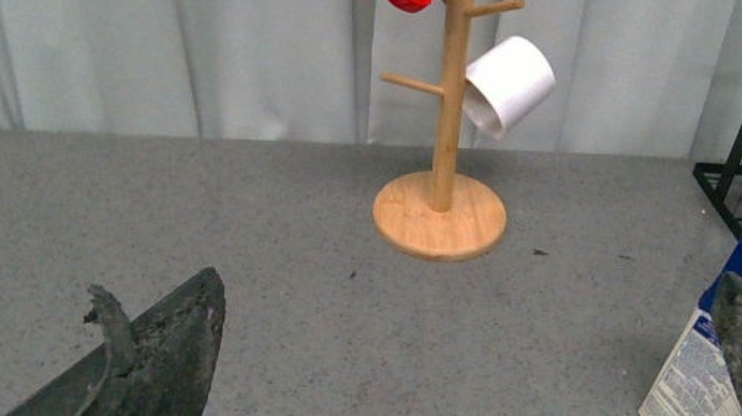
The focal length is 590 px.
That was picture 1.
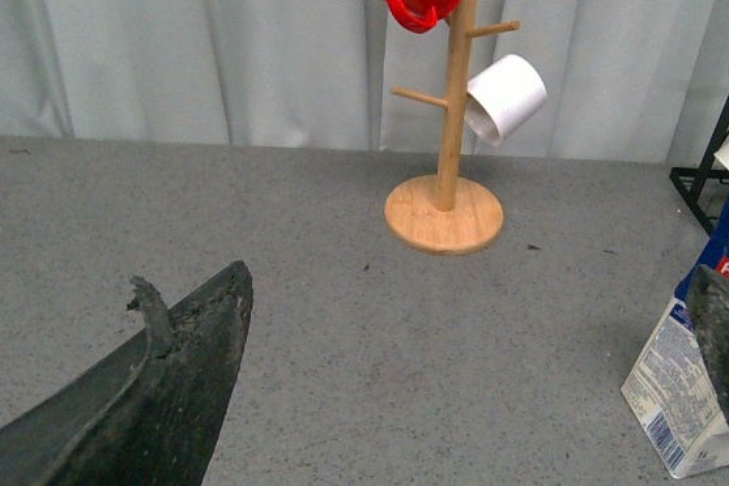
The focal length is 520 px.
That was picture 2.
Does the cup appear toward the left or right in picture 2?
right
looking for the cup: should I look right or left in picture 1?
right
